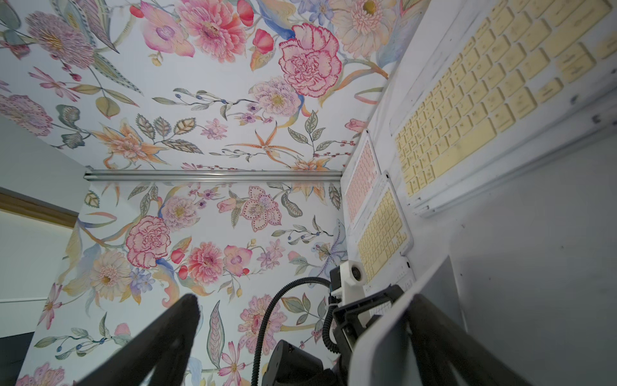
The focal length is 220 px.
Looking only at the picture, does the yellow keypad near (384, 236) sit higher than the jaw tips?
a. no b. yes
b
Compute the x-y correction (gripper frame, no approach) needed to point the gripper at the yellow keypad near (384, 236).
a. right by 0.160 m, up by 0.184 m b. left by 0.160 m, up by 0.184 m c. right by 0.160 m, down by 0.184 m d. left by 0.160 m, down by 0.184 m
c
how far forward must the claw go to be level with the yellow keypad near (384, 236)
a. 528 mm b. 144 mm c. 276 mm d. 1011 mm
c
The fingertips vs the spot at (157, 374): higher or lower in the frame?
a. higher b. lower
a
